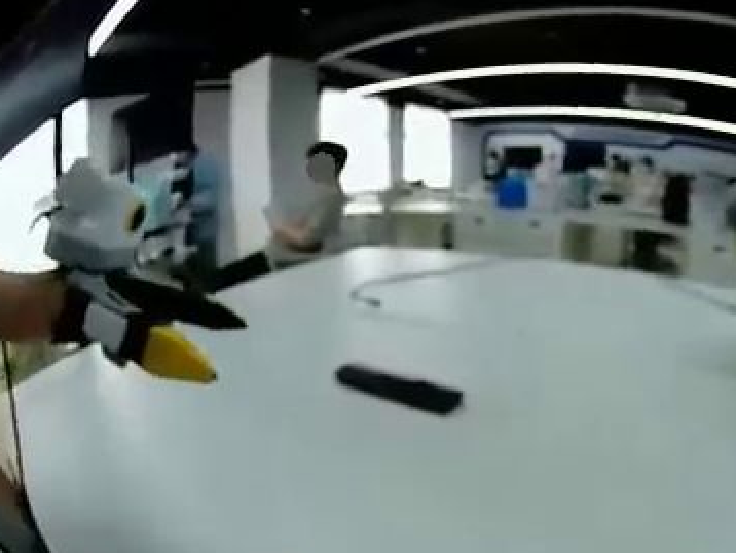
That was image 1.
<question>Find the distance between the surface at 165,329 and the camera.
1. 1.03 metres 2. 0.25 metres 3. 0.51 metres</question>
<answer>2</answer>
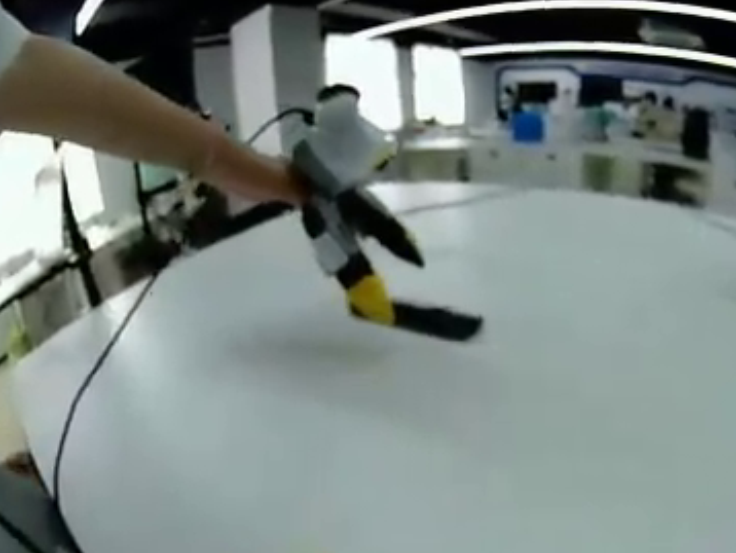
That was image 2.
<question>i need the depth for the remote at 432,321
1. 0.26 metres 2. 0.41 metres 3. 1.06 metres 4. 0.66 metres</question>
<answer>2</answer>
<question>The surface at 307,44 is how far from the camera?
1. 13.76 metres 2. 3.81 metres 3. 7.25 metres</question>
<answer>2</answer>
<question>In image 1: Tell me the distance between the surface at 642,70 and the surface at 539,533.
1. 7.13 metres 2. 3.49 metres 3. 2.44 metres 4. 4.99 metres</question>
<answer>4</answer>
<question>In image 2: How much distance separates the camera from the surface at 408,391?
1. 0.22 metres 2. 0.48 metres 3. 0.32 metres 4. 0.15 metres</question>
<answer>3</answer>
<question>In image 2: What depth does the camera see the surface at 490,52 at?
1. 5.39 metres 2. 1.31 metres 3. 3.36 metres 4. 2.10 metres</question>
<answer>1</answer>
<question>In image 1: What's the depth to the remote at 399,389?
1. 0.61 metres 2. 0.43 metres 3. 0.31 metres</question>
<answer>2</answer>
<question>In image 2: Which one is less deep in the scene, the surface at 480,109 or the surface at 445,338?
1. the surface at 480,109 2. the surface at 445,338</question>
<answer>2</answer>
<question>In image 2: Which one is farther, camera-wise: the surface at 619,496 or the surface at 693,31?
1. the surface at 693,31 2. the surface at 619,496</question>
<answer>1</answer>
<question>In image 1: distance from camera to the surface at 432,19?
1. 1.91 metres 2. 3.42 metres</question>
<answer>2</answer>
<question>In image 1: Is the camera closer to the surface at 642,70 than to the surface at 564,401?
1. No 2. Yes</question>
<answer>1</answer>
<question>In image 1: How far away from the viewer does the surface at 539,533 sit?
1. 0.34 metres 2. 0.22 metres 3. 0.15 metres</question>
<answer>2</answer>
